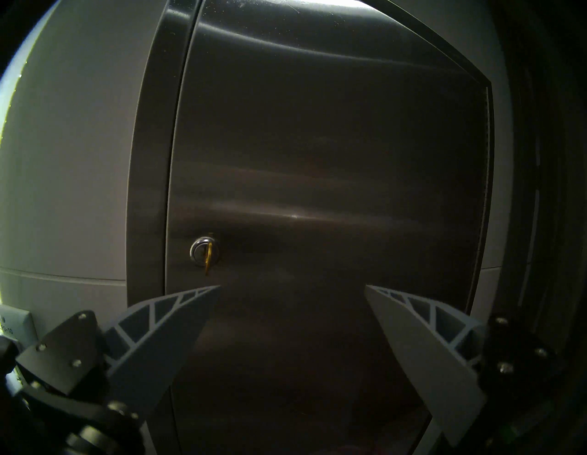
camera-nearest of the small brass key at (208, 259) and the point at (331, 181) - the small brass key at (208, 259)
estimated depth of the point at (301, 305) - 19.0 cm
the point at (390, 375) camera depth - 25.0 cm
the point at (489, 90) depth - 27.3 cm
